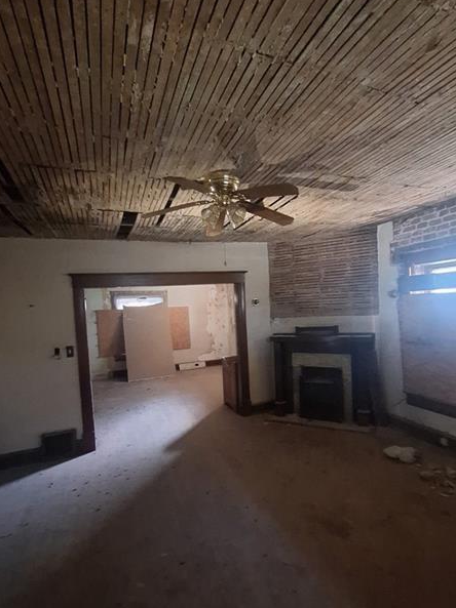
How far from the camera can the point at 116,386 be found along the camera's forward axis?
22.9ft

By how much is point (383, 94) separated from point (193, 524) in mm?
2791

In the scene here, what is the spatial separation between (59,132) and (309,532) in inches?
109

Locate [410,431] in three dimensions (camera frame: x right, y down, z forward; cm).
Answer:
(208, 145, 348)

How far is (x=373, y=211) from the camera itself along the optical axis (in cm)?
317

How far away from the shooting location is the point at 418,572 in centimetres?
169

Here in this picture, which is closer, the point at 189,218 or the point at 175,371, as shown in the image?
the point at 189,218

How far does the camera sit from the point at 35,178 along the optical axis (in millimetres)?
2123

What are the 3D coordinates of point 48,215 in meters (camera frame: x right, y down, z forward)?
(-1.51, -0.74, 2.84)

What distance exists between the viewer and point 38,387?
3.61 meters

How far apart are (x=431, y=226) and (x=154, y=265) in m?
3.12

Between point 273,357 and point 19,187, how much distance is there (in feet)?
11.5

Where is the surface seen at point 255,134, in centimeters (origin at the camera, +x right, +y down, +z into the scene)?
(15, -86, 166)

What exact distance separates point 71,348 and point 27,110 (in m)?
2.79

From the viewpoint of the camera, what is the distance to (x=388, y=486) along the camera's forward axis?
2520mm

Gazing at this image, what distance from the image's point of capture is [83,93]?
1.33m

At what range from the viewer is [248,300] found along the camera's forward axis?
15.0 feet

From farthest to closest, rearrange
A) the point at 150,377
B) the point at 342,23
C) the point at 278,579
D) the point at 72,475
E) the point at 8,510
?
the point at 150,377 → the point at 72,475 → the point at 8,510 → the point at 278,579 → the point at 342,23

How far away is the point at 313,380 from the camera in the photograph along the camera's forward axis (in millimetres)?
4110

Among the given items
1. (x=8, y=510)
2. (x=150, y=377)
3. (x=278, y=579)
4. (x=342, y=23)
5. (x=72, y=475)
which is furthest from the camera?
(x=150, y=377)

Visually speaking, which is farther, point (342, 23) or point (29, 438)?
point (29, 438)

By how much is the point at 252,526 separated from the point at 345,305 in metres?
2.85

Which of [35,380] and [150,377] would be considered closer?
[35,380]
